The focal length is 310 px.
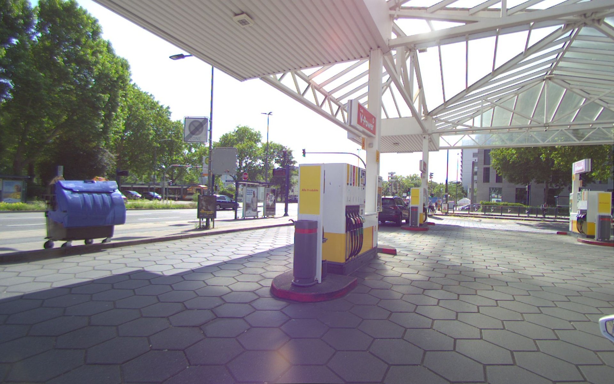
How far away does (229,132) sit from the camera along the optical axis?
79.6m

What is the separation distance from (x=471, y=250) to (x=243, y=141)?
71.6 m

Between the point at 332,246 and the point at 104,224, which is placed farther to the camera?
the point at 104,224

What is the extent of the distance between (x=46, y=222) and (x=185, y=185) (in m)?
63.2

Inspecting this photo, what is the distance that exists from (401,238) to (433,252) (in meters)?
2.22

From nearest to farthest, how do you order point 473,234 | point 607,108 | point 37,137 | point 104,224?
point 104,224
point 473,234
point 607,108
point 37,137

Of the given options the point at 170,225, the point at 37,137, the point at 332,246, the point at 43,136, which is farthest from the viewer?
the point at 43,136

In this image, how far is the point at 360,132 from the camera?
7508 millimetres

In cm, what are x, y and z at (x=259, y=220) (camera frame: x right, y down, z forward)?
(-281, 141, 1774)

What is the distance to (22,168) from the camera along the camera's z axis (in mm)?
39501

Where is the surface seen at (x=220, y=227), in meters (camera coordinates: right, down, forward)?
(-3.78, 1.33, 13.34)

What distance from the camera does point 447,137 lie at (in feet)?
73.0

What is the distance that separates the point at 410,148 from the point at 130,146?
1871 inches

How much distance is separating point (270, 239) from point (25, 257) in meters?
5.59

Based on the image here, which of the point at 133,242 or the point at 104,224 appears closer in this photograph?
the point at 104,224

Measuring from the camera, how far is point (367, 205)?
25.8 feet

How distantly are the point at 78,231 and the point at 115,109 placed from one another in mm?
36244

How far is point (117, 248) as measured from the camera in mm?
7564

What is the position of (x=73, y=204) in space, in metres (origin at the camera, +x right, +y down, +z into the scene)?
(-5.07, 0.21, 6.76)

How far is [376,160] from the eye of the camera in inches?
314

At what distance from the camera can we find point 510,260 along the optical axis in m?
7.52

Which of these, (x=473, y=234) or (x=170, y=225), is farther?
(x=170, y=225)

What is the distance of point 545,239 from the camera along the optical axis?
38.7ft
